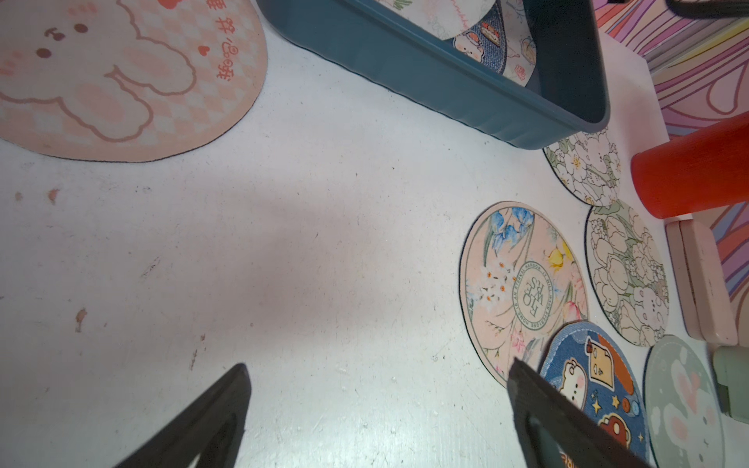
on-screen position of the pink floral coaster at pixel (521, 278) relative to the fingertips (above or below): above
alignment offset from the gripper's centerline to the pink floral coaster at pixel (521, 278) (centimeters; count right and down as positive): (15, 7)
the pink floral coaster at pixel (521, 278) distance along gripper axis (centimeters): 15
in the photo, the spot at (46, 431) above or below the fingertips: below
